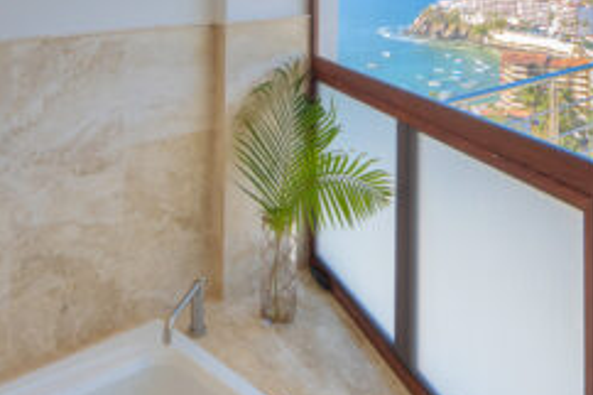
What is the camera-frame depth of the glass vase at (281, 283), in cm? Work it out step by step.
Edge pixels: (280, 232), (277, 324)
True size parallel to the image plane ≈ 35.8 cm
Size in pixels = √((280 − 277)² + (324 − 232)²) = 92 px
Focal length ≈ 780 px
Depth = focal length × true size ÷ size in pixels = 780 × 35.8 ÷ 92 = 303.5 cm
